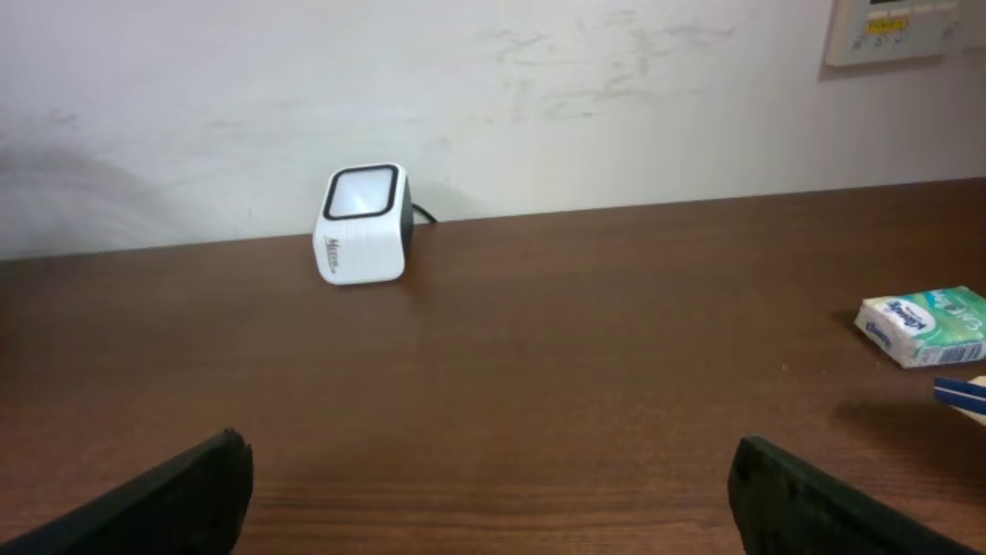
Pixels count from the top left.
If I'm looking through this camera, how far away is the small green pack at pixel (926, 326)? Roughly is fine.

325 mm

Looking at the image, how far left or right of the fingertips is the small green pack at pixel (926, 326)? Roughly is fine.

286 mm right

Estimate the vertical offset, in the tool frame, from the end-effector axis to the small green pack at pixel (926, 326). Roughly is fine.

94 mm down

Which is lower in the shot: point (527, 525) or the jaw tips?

point (527, 525)

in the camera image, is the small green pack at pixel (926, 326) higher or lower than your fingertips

higher

